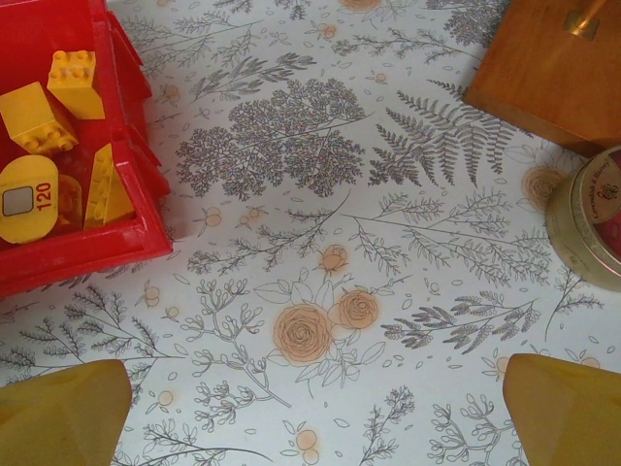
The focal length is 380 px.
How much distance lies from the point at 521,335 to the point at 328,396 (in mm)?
138

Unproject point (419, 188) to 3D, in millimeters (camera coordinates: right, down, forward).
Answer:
(81, -33, 289)

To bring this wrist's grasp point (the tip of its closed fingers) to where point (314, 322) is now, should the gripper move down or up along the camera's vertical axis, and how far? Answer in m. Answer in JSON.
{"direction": "down", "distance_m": 0.026}

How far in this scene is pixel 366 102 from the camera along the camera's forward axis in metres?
0.31

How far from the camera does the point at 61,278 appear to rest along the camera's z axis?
23.6cm

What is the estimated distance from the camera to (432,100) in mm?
313

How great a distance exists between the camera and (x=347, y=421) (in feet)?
0.79

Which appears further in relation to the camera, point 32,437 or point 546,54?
point 546,54

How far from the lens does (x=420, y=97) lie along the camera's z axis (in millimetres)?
314

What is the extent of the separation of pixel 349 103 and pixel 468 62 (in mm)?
113

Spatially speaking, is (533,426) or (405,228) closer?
(533,426)

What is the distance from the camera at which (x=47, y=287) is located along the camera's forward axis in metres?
0.26

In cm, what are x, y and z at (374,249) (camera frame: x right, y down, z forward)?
(4.4, 1.2, 27.5)

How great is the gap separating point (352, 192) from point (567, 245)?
15.5 centimetres

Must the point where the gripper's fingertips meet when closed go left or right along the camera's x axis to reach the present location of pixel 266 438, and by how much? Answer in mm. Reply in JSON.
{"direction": "left", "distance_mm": 31}

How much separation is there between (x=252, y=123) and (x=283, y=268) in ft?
0.40

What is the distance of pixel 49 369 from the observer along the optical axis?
24.7 cm

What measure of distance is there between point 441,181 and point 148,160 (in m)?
0.21

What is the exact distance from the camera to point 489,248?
0.28 metres

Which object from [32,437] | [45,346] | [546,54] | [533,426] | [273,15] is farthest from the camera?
[273,15]

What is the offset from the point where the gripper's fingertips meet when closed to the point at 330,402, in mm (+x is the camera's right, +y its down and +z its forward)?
(10, 74, 150)

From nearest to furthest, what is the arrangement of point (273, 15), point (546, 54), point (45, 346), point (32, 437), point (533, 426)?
point (32, 437) → point (533, 426) → point (45, 346) → point (546, 54) → point (273, 15)

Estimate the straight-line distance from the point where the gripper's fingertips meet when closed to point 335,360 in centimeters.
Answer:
16.6

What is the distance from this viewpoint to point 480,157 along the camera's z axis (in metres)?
0.30

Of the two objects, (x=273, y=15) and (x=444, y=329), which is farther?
(x=273, y=15)

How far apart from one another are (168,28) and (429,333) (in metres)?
0.33

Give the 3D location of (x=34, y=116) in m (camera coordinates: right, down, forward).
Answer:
(-0.196, -0.081, 0.263)
